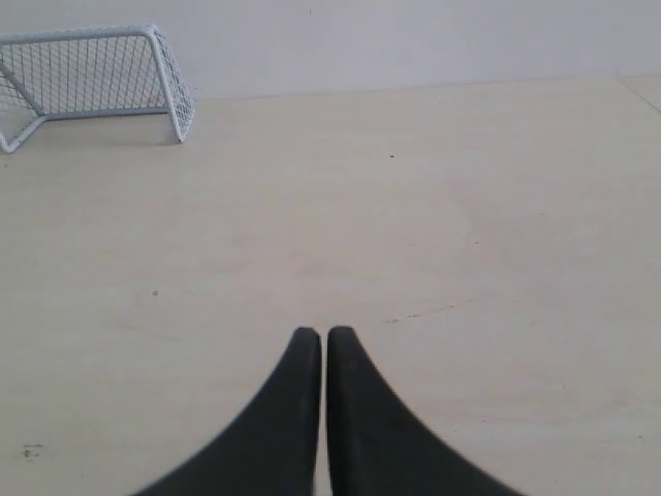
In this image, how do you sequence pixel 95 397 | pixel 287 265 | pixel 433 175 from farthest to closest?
pixel 433 175
pixel 287 265
pixel 95 397

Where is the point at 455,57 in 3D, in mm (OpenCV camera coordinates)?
(161, -215, 647)

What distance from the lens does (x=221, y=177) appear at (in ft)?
1.73

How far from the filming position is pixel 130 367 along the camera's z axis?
0.33 m

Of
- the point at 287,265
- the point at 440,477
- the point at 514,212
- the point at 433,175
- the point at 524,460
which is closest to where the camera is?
the point at 440,477

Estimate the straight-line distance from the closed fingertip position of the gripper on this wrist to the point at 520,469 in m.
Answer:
0.20

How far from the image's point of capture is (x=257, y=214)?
0.47 m

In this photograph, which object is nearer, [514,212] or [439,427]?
[439,427]

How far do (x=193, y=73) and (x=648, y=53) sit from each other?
1.889 feet

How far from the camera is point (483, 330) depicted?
1.114 ft

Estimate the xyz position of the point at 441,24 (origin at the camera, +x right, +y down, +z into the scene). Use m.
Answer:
(0.137, -0.246, 0.622)

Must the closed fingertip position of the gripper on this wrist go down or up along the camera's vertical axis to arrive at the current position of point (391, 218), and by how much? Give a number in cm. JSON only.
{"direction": "up", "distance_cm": 3.9}

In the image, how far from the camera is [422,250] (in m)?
0.41

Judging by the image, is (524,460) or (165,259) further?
(165,259)

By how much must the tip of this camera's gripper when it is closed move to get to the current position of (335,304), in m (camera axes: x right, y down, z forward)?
(0.005, 0.024, 0.247)

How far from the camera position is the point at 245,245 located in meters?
0.43

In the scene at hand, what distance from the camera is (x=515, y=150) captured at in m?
0.53

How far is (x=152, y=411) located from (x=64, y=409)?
5.5 centimetres

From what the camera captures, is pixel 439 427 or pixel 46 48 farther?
pixel 46 48

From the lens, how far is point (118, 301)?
386 mm

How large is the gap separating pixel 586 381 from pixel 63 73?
65.0cm

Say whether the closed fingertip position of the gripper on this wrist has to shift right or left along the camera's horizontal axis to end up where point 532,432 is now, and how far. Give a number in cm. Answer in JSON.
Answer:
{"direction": "right", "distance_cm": 11.1}

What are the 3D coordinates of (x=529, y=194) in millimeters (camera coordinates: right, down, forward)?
(182, -29, 464)

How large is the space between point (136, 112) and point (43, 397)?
0.44 m

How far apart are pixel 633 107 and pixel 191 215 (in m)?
0.51

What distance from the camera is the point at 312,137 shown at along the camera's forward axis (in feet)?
1.93

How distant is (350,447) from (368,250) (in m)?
0.34
